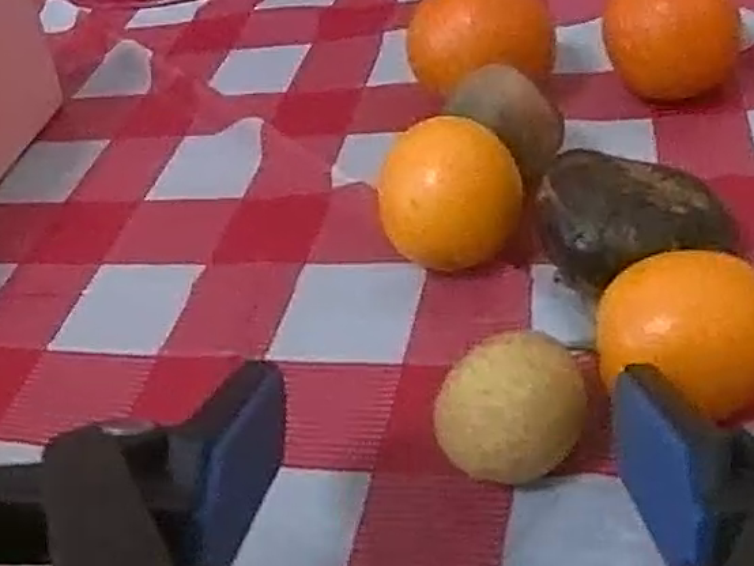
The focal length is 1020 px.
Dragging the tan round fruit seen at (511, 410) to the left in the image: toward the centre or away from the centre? Toward the centre.
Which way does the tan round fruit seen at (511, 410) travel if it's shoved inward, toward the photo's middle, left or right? Left.
